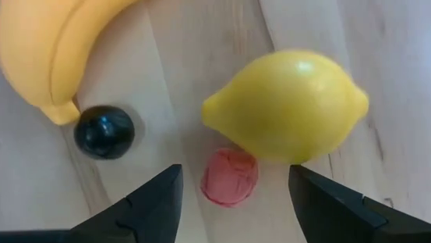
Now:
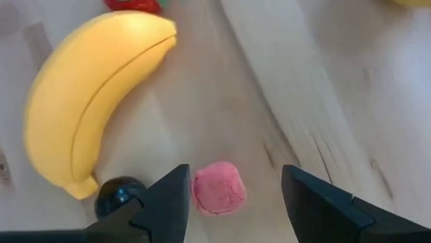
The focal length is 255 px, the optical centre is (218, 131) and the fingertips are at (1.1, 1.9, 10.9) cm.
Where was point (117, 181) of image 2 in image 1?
[100, 110]
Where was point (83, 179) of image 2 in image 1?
[62, 102]
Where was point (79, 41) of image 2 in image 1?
out of view
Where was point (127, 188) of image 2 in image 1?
[111, 116]
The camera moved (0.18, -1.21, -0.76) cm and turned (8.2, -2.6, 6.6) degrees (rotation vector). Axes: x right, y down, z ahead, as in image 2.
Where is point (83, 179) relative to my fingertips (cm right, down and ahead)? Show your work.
In image 1: (62, 102)
Lens distortion: small
Corrected for the turn = (62, 102) rotated by (-8.2, 2.6, -6.6) degrees = (77, 156)
Parallax in y = 156 - 179 = -23 px
Pixels from centre = 156 - 131 = 25 px
Depth = (focal length * move down - pixels from centre * move ahead) / parallax = (255 * (-1.21) - 25 * (-0.76)) / (-23) = (-308.55 - (-19)) / (-23) = -289.55 / (-23) = 12.6 cm
Right of the camera = (x - centre x) * depth / focal length = (83 - 218) * 12.6 / 255 = -6.7 cm
Down from the camera = (y - centre y) * depth / focal length = (179 - 131) * 12.6 / 255 = 2.4 cm
Offset = (right, down, depth) - fingertips = (-6.7, 2.4, 12.6) - (1.1, 1.9, 10.9) = (-7.8, 0.5, 1.7) cm
Between the fingers? no
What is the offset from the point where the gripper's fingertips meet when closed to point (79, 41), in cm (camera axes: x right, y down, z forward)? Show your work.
In image 1: out of view, so can't triangulate
Depth: about 10.6 cm
Right of the camera = (x - centre x) * depth / focal length = (79 - 218) * 10.6 / 255 = -5.8 cm
Down from the camera = (y - centre y) * depth / focal length = (41 - 131) * 10.6 / 255 = -3.7 cm
Offset = (right, down, depth) - fingertips = (-5.8, -3.7, 10.6) - (1.1, 1.9, 10.9) = (-6.9, -5.6, -0.3) cm
Between the fingers? no
